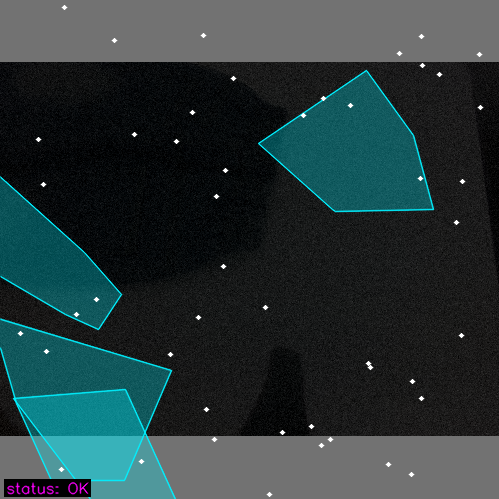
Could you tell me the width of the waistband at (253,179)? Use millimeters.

About 36mm.

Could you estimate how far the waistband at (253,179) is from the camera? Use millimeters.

499mm or so.

